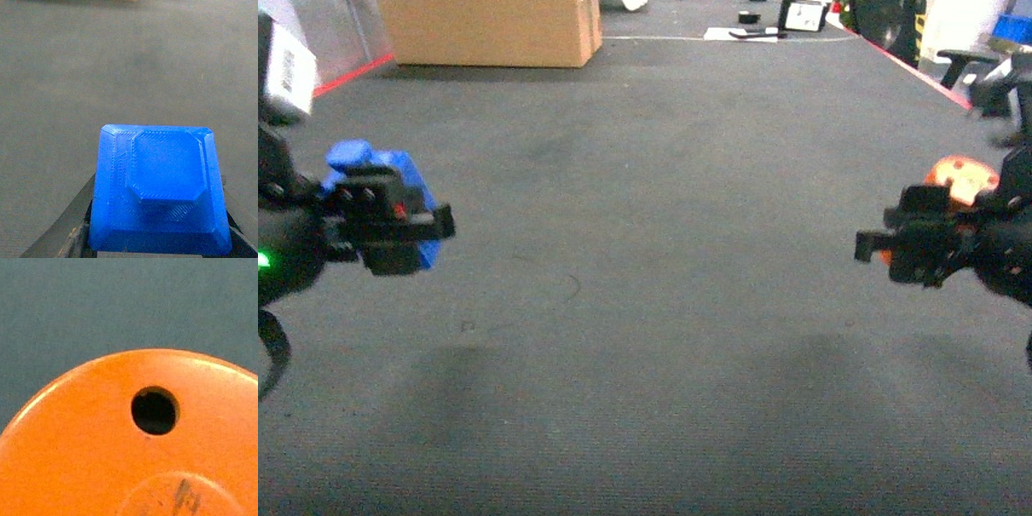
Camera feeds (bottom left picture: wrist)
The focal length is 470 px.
Along the viewing direction, how far away is the spot at <210, 340>? Measure in inches.
=> 12.7 inches
Can you tell how far the orange cap @ <180, 513> is from the camera? Measure in inches.
=> 2.8 inches
If I'm looking through this camera, how far away is the spot at <69, 335>? Measure in inches.
=> 12.4 inches
